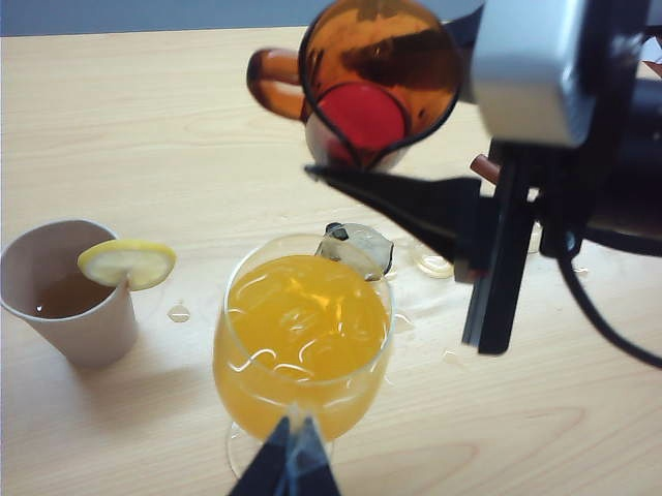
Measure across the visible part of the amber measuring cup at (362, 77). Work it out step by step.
Actual span ≈ 5.6 cm
Opposite edges: (314, 19), (416, 142)
Apparent span = √((416 − 314)² + (142 − 19)²) = 160 px
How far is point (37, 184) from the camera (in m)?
0.44
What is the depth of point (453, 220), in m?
0.18
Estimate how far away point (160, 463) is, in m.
0.32
